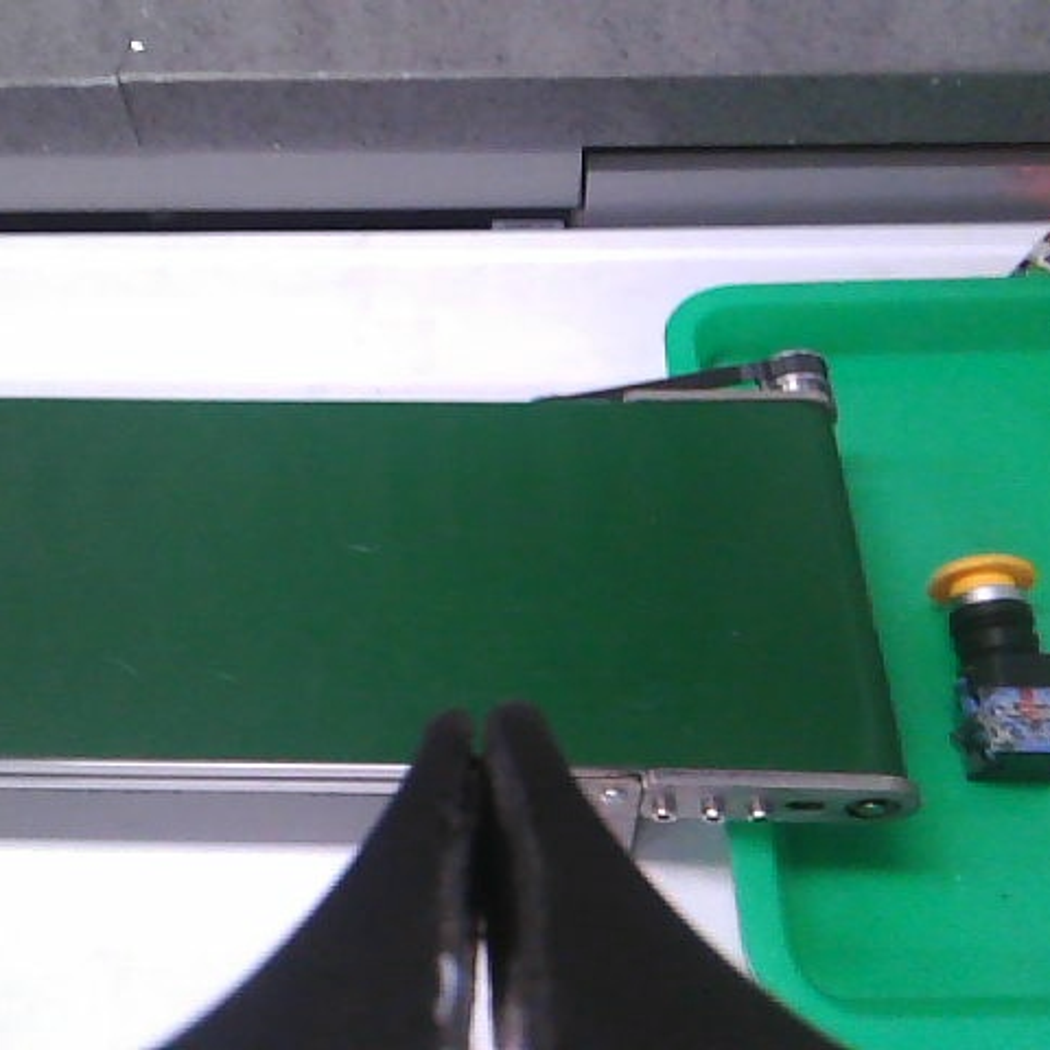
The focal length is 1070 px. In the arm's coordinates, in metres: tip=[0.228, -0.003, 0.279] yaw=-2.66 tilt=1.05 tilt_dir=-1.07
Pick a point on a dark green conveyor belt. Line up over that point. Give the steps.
Dark green conveyor belt: pixel (316, 578)
Going straight down, the gripper lands: below the image
Offset right in the image ≈ -0.071 m
Offset up in the image ≈ 0.166 m
Image right, in the arm's axes = (cos(yaw), sin(yaw)) = (cos(-2.66), sin(-2.66)) = (-0.886, -0.463)
Image up, in the arm's axes = (-sin(yaw), cos(yaw)) = (0.463, -0.886)
Move = offset right * image right + offset up * image up = -0.071 * (-0.886, -0.463) + 0.166 * (0.463, -0.886) = (0.140, -0.114) m
Goal = tip + move = (0.228, -0.003) + (0.140, -0.114) = (0.368, -0.117) m
Length of the move = sqrt(0.140^2 + (-0.114)^2) = 0.181 m
Lined up already (within 0.02 m)? 0.181 >= 0.02, so no
